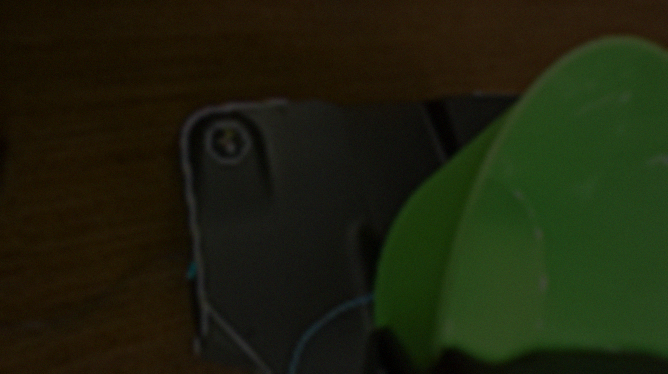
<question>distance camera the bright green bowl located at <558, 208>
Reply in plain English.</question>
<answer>Somewhere near 17.6 cm.</answer>
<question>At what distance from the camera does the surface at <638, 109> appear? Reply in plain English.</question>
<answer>Roughly 16.8 cm.</answer>
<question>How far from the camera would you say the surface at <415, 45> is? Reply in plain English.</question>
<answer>Its depth is about 83.0 cm.</answer>
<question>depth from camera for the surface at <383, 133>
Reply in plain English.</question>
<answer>Roughly 60.7 cm from the viewpoint.</answer>
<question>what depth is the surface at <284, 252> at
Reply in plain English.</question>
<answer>I'd say 44.6 cm.</answer>
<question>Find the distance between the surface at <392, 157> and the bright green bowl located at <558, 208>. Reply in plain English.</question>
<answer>About 41.3 cm apart.</answer>
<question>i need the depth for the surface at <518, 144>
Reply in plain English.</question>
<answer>17.3 cm from the camera.</answer>
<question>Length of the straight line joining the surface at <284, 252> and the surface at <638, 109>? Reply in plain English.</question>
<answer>About 36.4 cm, straight-line.</answer>
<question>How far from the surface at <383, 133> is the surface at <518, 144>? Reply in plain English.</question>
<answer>43.9 cm or so.</answer>
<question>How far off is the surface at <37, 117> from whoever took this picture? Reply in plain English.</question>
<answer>The camera is 63.0 cm from the surface at <37, 117>.</answer>
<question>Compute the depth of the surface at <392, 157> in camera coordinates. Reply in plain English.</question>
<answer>The surface at <392, 157> sits about 58.4 cm away.</answer>
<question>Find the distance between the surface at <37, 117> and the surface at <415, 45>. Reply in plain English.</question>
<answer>~76.1 cm</answer>
